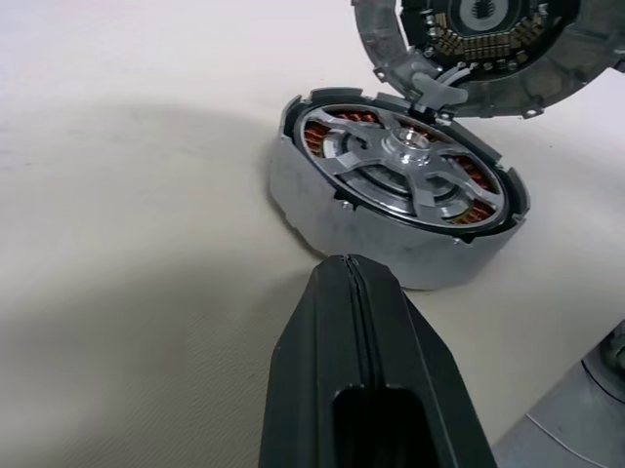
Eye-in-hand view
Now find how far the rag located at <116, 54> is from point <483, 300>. rag not found
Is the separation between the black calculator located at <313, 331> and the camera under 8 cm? not in frame
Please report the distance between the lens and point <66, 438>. 7.2 cm
